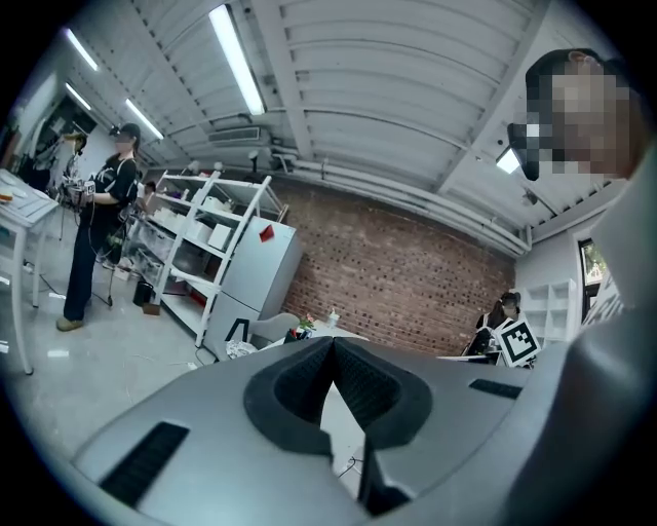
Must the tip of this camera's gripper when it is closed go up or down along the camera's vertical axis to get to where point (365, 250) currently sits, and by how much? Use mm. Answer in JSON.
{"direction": "up", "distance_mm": 199}

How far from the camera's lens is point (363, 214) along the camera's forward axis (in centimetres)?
212.8

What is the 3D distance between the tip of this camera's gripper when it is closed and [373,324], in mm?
1881

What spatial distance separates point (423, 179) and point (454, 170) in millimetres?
545

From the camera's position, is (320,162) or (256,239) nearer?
(256,239)

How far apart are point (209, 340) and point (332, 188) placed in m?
2.531

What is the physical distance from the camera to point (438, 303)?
1762mm

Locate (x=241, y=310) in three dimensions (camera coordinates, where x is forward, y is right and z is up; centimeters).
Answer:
(131.0, -83.6, -46.9)

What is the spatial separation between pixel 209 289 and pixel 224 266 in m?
0.322

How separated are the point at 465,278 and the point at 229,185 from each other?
11.390ft

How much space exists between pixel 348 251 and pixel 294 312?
3.467 feet

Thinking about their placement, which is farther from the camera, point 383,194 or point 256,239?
point 383,194

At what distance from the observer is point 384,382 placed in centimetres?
6.5

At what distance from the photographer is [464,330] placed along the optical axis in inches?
64.54

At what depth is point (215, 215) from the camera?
164.0 cm

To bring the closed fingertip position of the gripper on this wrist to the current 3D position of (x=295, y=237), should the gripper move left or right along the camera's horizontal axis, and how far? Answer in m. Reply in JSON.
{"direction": "left", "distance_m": 0.364}

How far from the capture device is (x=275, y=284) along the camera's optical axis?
1.442m

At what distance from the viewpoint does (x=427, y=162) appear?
1.586 meters

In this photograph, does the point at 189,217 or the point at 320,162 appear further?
the point at 320,162

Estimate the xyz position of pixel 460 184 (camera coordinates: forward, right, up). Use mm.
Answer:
(1627, 1781, 1054)

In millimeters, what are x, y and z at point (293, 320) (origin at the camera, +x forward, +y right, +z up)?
(1243, -316, -498)

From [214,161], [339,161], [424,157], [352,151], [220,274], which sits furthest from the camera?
[214,161]

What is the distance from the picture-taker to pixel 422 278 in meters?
1.855

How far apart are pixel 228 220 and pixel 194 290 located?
1.370 meters

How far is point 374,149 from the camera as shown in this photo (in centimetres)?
173.1

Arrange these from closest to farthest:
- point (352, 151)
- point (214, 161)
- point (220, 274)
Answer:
point (220, 274), point (352, 151), point (214, 161)

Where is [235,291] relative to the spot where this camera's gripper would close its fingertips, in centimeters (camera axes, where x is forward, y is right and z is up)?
(124.6, -92.9, -23.9)
